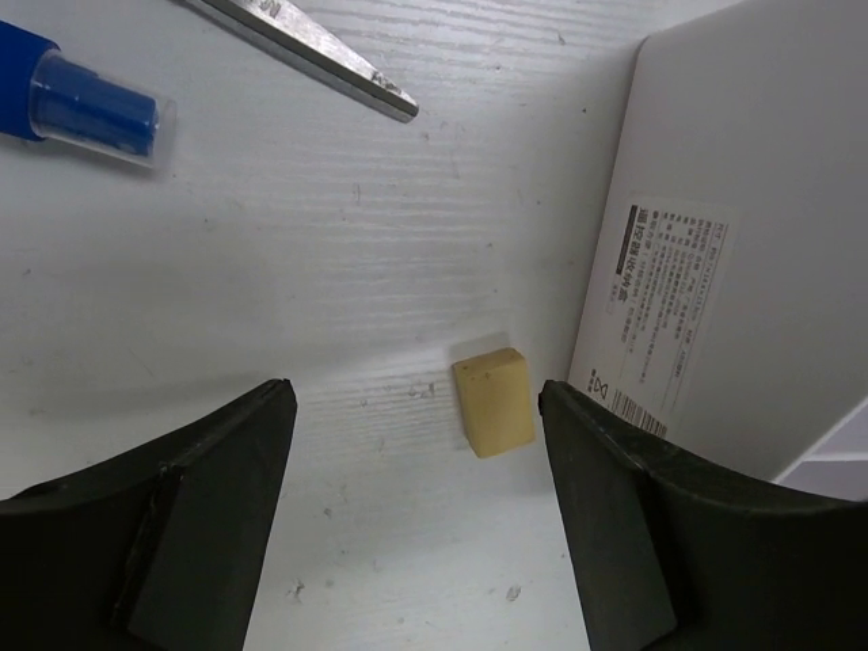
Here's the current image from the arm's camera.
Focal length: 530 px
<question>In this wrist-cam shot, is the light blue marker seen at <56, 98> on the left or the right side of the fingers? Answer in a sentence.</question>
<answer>It's left for the light blue marker seen at <56, 98>.</answer>
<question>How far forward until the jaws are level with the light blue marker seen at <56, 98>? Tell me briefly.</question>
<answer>About 2.6 centimetres, forward only.</answer>
